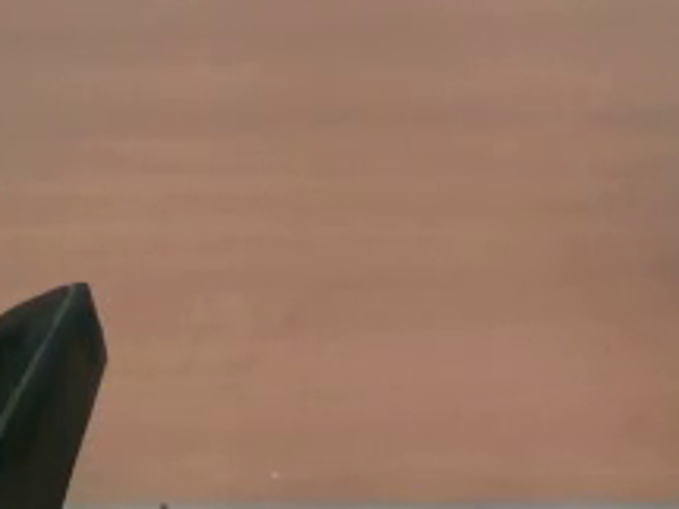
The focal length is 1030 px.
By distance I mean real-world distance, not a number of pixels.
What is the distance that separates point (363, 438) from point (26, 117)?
307 mm

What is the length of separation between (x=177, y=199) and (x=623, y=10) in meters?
0.32

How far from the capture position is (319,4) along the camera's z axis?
679mm

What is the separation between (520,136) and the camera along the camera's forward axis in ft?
1.77

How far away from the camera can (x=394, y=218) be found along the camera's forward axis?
490 millimetres

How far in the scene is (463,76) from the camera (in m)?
0.59

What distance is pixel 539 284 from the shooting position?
0.45 m

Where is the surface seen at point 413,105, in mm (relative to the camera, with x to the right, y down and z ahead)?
(41, -82, 572)

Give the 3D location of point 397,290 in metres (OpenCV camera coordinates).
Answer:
(0.026, 0.016, 0.448)

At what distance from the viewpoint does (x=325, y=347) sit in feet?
1.39

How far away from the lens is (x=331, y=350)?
1.385 ft

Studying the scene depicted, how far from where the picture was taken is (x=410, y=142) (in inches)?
21.29

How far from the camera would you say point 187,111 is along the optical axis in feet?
1.90

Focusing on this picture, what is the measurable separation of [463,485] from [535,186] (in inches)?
7.49

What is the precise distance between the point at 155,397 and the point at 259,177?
15.5 cm

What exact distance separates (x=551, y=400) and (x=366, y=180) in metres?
0.17

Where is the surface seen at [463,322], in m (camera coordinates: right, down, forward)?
(0.053, 0.029, 0.431)

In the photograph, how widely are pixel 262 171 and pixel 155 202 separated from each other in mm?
56
